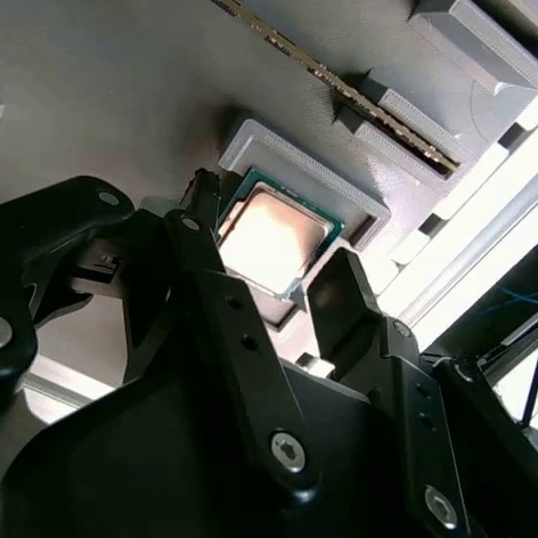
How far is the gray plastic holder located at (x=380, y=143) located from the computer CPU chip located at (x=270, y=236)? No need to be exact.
5 cm.
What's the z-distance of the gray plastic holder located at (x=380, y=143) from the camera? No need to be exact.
12 cm.
